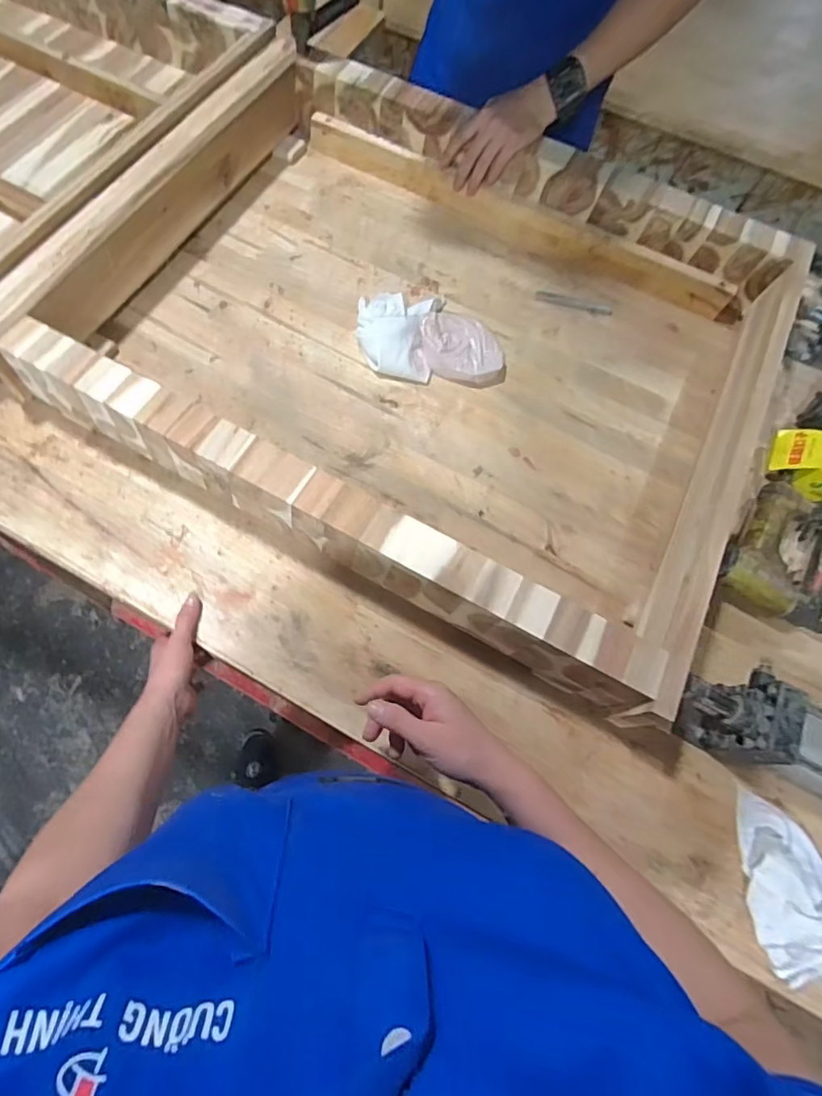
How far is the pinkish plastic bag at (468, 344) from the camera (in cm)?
73.1
